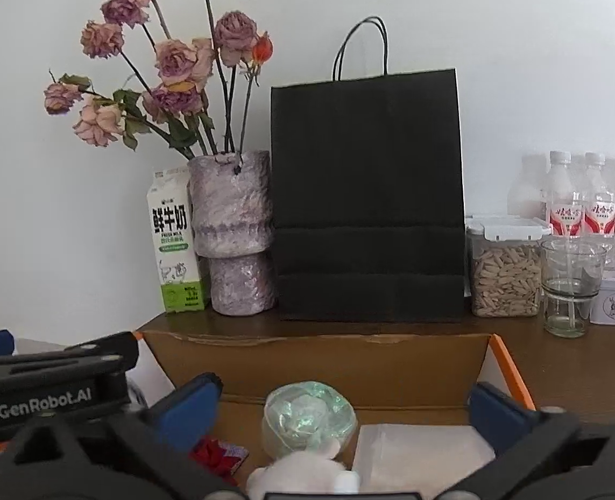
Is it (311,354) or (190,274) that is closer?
(311,354)

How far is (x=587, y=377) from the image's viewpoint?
12.41 inches

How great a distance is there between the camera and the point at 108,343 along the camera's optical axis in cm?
16.7

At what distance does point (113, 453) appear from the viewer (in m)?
0.072

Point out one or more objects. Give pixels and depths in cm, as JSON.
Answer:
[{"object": "cardboard box", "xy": [322, 370], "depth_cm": 32.9}, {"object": "white flat packet", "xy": [418, 450], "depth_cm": 21.0}, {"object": "greenish glossy roll", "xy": [308, 418], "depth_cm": 24.2}]

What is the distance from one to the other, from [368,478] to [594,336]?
1.239 ft

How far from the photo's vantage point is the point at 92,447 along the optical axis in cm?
7.1

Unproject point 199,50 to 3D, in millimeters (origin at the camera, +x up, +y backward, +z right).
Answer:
(251, -446, -139)

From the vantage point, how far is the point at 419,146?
0.472m

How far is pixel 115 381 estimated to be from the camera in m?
0.142

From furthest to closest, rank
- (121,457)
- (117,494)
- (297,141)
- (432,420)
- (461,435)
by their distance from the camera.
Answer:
1. (297,141)
2. (432,420)
3. (461,435)
4. (121,457)
5. (117,494)

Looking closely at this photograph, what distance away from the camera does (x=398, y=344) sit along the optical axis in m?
0.307

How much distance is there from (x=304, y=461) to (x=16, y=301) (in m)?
1.158

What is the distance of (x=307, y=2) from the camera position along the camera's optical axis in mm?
571

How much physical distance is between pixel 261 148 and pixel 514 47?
1.432ft

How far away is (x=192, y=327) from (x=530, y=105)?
0.612 metres

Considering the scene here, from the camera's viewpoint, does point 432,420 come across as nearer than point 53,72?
Yes

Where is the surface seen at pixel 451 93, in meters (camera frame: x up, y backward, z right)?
(0.194, -0.439, 0.170)
